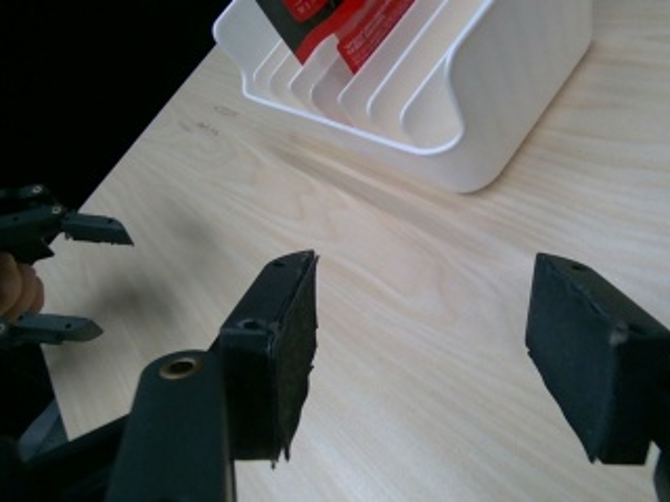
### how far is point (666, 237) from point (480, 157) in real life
Approx. 9.0 cm.

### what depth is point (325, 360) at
Approx. 25.8 cm.

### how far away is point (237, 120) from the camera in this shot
Approx. 45.3 cm.

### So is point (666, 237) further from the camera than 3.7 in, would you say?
Yes.

